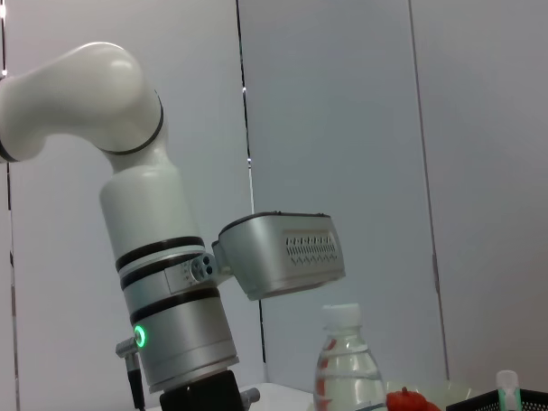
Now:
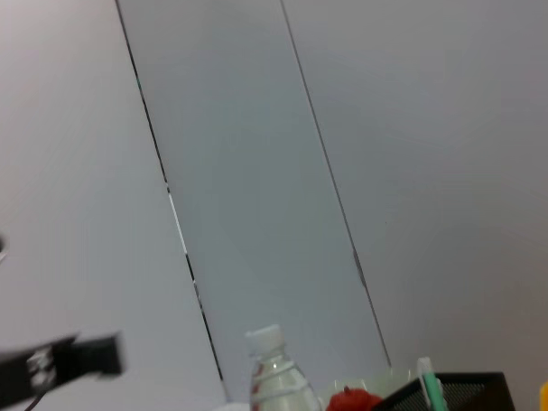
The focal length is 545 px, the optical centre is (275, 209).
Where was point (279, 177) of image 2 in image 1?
[367, 168]
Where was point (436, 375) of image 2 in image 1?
[520, 390]
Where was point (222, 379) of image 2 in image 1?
[265, 362]
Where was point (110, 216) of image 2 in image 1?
[190, 177]
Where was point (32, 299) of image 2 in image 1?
[105, 241]
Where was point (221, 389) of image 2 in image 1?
[263, 370]
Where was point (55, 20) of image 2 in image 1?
out of view
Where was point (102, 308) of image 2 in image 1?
hidden
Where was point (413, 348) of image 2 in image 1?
[479, 366]
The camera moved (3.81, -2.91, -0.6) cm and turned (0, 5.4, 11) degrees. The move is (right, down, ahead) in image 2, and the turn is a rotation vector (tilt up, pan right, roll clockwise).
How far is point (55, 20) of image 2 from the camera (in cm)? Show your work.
In image 1: out of view, so can't triangulate
Depth by eye ≈ 98.5 cm
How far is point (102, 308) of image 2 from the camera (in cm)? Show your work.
In image 1: hidden, so can't triangulate
Depth by eye ≈ 92.5 cm
